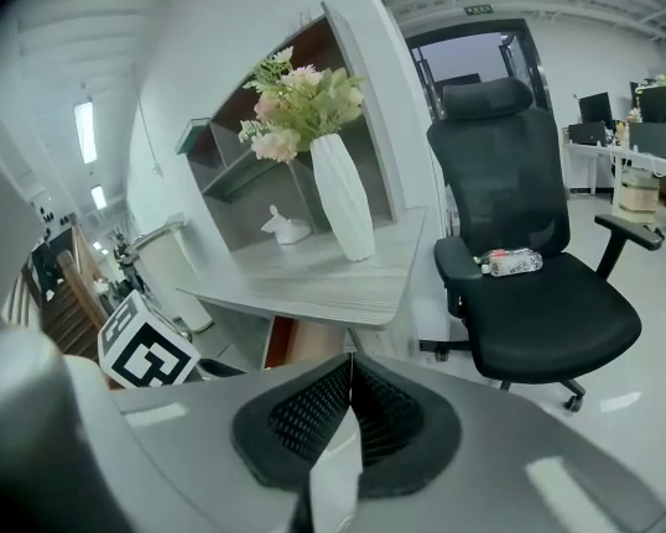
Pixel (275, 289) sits 350 mm from the camera.
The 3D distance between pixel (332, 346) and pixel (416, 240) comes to 264 mm.
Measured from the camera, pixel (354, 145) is 493 mm away.
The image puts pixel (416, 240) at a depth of 323 mm.
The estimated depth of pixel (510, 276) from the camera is 459 mm.
